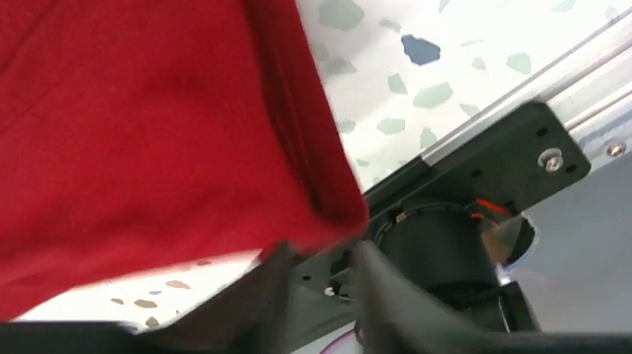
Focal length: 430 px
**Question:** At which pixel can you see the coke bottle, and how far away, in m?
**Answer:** No coke bottle in view, so I can't say.

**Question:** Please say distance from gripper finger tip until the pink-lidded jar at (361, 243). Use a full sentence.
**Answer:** I can't tell, because I don't see any pink-lidded jar.

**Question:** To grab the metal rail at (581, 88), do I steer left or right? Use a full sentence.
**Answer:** From the hand's current position, the metal rail at (581, 88) is to the right.

